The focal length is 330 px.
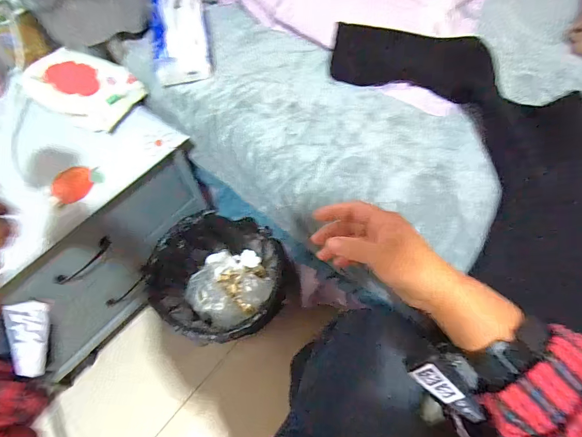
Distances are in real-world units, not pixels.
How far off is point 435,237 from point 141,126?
499 mm

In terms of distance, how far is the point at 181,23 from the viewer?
0.526m

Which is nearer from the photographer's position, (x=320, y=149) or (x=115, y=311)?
(x=320, y=149)

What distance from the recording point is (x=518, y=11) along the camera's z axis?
61.9 cm

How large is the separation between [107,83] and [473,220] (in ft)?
1.981

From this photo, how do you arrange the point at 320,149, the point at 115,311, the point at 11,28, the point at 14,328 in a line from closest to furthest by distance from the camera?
the point at 14,328, the point at 320,149, the point at 11,28, the point at 115,311

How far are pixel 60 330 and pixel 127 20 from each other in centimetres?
58.4

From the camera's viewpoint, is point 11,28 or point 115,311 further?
point 115,311

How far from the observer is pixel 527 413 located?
0.236 metres

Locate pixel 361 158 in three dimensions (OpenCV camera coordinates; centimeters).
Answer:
(10.0, -8.5, 47.5)

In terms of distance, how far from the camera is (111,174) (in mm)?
520

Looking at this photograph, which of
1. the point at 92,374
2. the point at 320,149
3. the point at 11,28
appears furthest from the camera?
the point at 92,374

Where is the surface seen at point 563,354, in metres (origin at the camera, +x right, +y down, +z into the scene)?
(0.189, 0.095, 0.235)

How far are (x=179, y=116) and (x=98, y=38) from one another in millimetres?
200

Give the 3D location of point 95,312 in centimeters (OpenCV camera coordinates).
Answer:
(-40.8, 19.6, 66.1)

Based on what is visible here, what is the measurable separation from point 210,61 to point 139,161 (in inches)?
7.97

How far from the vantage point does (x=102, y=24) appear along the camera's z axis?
21.76 inches

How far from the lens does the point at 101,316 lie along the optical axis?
686 millimetres

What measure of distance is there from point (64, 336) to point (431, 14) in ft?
2.945

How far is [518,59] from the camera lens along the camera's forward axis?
580 mm

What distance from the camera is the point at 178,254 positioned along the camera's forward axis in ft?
2.381

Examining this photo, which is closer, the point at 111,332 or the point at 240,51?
the point at 240,51

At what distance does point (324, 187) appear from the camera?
465 millimetres
